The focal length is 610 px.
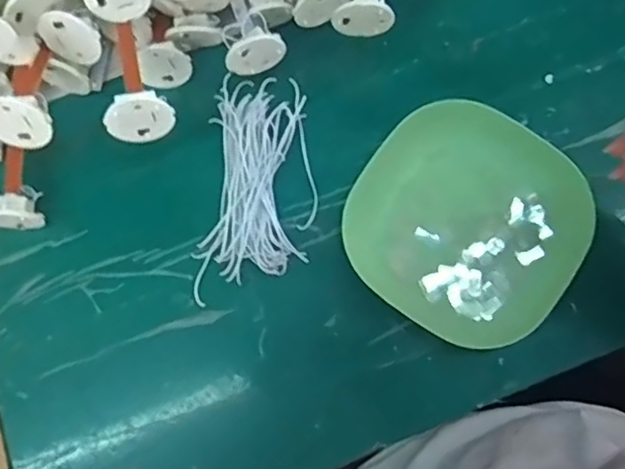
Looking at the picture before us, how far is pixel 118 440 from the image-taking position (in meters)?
0.39

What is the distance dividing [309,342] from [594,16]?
0.31 metres

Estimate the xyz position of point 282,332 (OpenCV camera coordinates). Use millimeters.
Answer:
(-19, 63, 396)

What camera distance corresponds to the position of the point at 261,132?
0.42 metres

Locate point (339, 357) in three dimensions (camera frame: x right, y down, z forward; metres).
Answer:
(0.018, 0.079, 0.392)

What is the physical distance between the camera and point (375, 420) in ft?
1.26

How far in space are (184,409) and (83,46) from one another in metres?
0.24

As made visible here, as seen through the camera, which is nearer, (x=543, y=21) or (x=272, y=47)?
(x=272, y=47)

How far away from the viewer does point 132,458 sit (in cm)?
38.8

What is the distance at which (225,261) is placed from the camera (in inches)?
15.91

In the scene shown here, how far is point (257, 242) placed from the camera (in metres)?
0.40

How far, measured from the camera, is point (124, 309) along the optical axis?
406 millimetres

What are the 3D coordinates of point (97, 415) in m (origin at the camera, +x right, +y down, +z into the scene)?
(-0.136, 0.115, 0.395)

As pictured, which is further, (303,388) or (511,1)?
(511,1)

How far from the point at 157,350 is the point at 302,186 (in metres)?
0.14

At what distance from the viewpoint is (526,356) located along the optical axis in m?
0.39

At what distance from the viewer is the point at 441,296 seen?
0.39 meters

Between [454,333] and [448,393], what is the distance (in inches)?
1.57

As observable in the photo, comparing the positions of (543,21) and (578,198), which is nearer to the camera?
(578,198)

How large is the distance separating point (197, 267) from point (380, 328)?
127 mm

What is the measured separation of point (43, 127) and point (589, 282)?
356 millimetres
